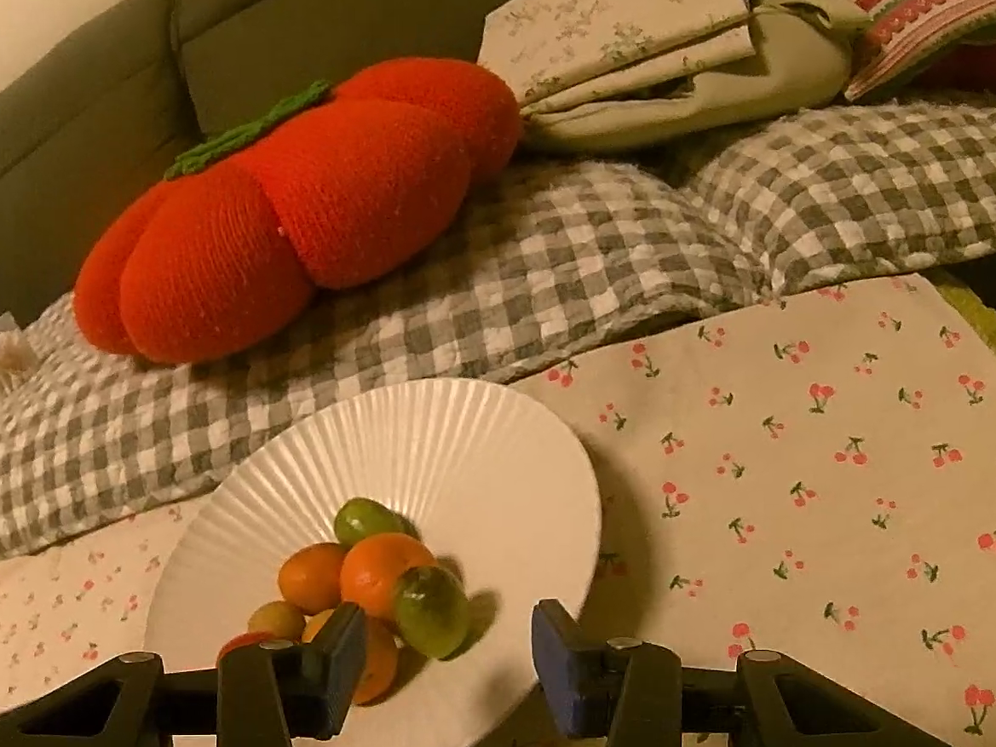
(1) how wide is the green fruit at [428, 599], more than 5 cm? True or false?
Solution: False
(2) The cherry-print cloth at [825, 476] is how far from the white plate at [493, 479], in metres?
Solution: 0.144 m
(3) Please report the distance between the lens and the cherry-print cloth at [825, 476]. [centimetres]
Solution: 23.3 cm
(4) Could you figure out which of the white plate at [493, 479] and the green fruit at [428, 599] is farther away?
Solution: The white plate
